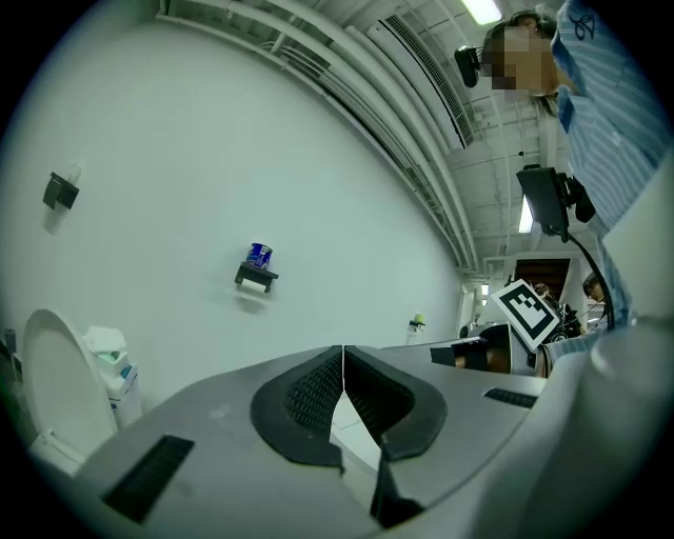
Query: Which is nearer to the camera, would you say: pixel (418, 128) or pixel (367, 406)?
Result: pixel (367, 406)
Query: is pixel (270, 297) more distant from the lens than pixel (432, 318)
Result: no
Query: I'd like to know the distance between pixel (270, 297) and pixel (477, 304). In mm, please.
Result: about 5473 millimetres
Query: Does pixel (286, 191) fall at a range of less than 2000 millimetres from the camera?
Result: yes
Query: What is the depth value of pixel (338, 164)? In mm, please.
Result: about 1069 millimetres
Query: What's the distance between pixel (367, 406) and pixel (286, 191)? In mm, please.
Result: about 956 millimetres
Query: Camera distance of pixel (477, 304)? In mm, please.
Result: about 3805 millimetres
